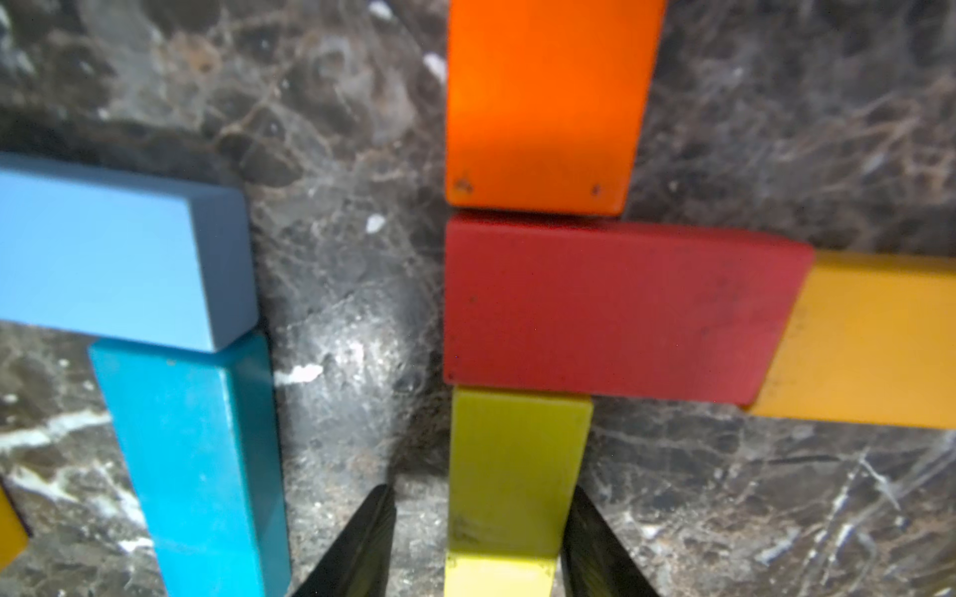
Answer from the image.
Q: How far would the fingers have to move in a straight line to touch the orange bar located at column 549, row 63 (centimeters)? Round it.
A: 10 centimeters
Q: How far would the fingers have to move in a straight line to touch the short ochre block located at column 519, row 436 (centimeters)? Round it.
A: 3 centimeters
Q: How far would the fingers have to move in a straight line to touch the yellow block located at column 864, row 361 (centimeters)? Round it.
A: 9 centimeters
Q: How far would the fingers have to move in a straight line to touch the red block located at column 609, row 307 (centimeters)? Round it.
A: 7 centimeters
